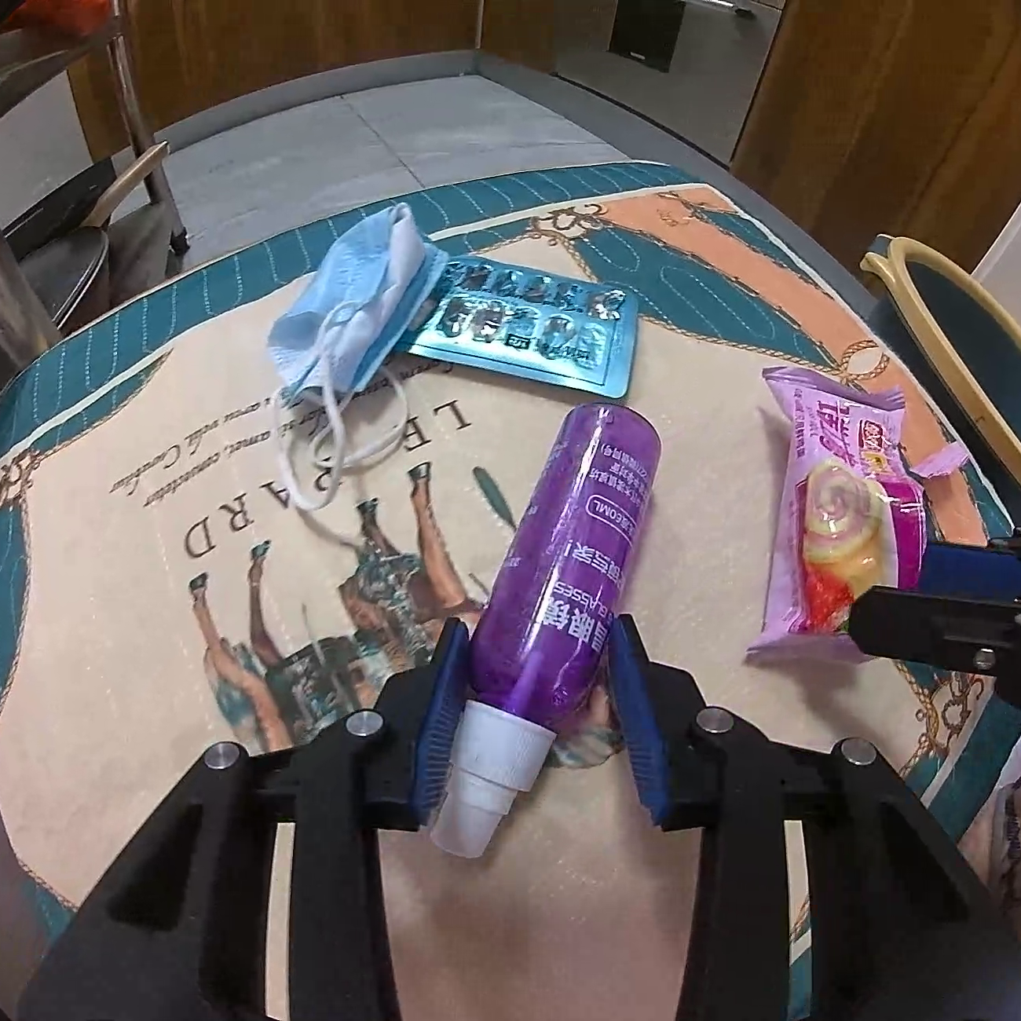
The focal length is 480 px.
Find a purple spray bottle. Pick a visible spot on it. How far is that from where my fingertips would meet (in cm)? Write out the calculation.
Where the fingertips would meet: at (534, 642), depth: about 13.1 cm
Purple spray bottle: at (539, 639), depth: about 10.4 cm
Ahead = object depth - fingertip depth = 10.4 - 13.1 = -2.7 cm
Right of the fingertips: about 0.1 cm
Down from the fingertips: about -0.8 cm
Total distance = sqrt(ahead^2 + right^2 + down^2) = sqrt((-2.7)^2 + 0.1^2 + (-0.8)^2) = 2.8 cm
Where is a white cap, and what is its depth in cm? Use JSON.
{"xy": [499, 749], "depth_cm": 9.7}
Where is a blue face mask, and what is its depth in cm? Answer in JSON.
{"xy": [377, 274], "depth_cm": 15.2}
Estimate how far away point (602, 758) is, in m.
0.120
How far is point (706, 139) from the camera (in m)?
0.587
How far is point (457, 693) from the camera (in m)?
0.099
